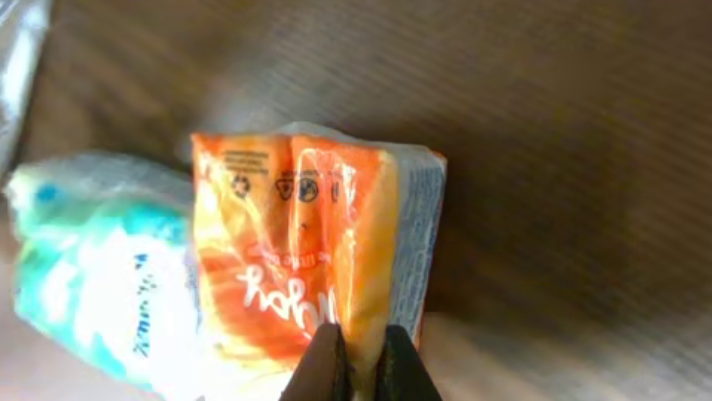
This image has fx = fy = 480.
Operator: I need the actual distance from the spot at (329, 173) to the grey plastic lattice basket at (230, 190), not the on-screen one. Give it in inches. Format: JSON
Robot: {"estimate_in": null}
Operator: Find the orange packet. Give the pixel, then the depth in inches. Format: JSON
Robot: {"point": [312, 250], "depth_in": 3.6}
